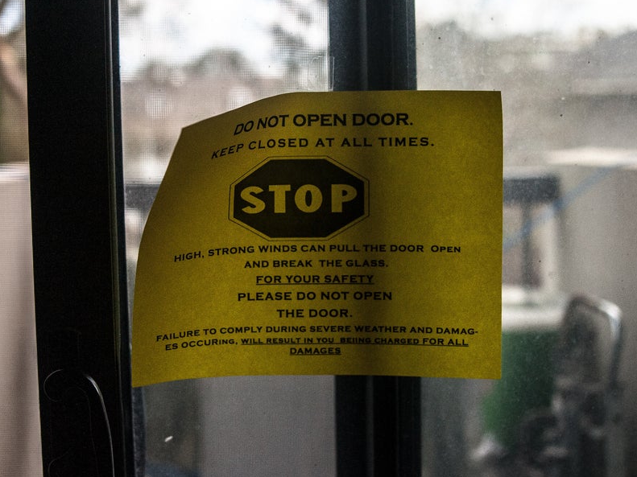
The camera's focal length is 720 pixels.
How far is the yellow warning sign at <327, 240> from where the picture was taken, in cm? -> 54.8 cm
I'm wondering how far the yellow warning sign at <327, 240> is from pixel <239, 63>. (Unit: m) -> 0.155 m
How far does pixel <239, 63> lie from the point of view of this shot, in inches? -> 22.5 in
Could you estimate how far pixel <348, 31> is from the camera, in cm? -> 57.0 cm
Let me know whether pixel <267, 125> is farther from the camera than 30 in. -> no
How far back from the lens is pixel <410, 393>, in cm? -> 56.6 cm
